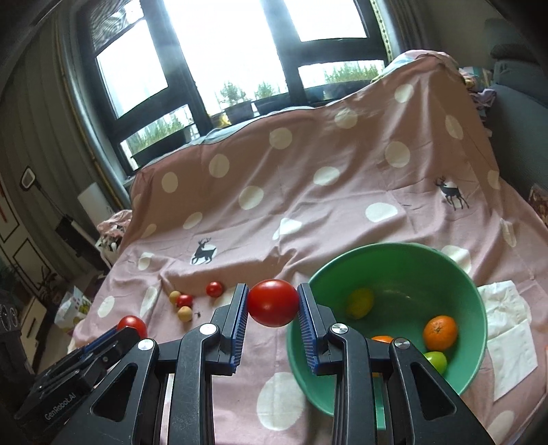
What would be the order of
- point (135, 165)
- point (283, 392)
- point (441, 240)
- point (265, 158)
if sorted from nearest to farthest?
point (283, 392), point (441, 240), point (265, 158), point (135, 165)

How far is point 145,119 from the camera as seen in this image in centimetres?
100.3

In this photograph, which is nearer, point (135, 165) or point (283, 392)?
point (283, 392)

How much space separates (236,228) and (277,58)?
3.590 feet

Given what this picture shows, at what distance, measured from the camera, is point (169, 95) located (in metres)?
0.929

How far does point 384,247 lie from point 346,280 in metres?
0.063

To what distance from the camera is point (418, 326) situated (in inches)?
7.80

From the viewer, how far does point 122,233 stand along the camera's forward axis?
0.675 meters

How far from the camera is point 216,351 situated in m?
0.070

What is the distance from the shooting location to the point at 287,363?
203mm

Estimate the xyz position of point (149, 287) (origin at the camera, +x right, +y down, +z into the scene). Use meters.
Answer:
(-0.256, 0.110, 0.375)

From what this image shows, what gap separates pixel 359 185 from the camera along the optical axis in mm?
463

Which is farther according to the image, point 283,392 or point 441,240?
point 441,240

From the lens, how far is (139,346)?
61mm

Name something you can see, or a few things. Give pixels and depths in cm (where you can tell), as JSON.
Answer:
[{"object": "green bowl", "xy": [476, 300]}, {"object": "yellow fruit", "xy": [360, 303], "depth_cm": 23.3}]

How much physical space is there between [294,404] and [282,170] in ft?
1.668

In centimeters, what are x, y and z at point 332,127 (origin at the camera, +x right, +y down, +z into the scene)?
(16.6, -29.8, 51.8)

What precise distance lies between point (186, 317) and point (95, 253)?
1.292m
